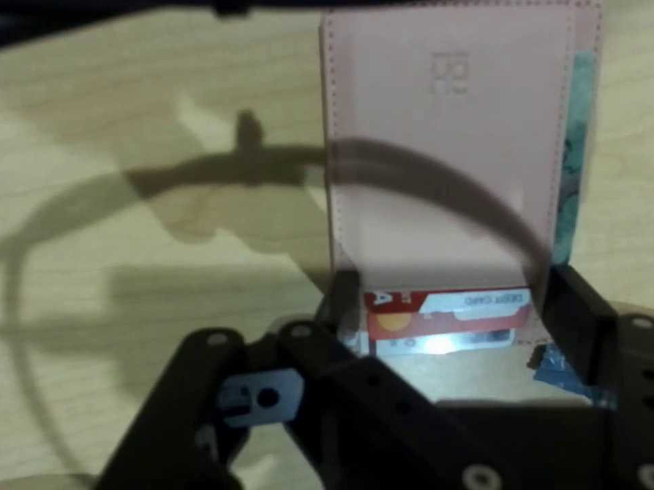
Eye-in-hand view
* **how much farther the surface at (487, 45) is than the surface at (610, 423):** 4.4 centimeters
* **lens-to-pink wallet seen at (450, 171) distance:** 14.4 centimeters
* **larger camera distance the surface at (252, 467) or the surface at (346, 50):** the surface at (252, 467)
* **Euclidean the teal slip seen at (575, 150)–the pink wallet seen at (450, 171):** 3.7 centimeters
* **the teal slip seen at (575, 150) range from camera:** 14.2 centimeters
* **straight-line distance the surface at (129, 226) to the surface at (515, 204):** 11.8 centimeters
